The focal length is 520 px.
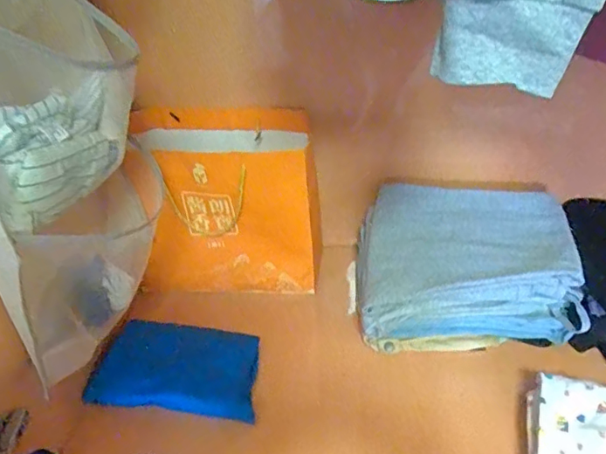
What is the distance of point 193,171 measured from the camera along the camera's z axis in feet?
2.61

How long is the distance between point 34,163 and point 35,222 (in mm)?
64

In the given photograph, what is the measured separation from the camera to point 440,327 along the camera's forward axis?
2.621ft

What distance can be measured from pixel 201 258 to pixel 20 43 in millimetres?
482

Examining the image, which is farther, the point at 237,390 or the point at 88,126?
the point at 237,390

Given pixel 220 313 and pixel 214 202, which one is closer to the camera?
pixel 214 202

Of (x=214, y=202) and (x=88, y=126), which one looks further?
(x=214, y=202)

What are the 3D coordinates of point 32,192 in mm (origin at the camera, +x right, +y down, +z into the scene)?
(-281, -36, 544)

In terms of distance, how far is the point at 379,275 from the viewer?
0.80 meters

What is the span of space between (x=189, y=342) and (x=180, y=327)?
5.5cm

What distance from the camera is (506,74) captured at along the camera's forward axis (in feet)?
0.99

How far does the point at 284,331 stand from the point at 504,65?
71.2cm

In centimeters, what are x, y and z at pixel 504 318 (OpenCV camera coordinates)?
(30.1, 13.6, 78.1)

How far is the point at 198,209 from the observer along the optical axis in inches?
33.59

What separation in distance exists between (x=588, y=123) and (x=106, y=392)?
2.910ft

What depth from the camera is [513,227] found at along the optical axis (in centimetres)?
84.4

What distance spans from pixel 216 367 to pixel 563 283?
20.72 inches

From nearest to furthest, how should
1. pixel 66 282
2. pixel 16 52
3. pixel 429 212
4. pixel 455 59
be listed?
pixel 455 59
pixel 16 52
pixel 66 282
pixel 429 212

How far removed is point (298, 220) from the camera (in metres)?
0.85

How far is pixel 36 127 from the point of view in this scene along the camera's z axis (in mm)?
542

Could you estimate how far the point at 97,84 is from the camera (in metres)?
0.67

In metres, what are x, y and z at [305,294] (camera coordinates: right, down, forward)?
(0.004, 0.121, 0.933)

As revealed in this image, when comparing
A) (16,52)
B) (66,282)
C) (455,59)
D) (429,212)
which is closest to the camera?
(455,59)
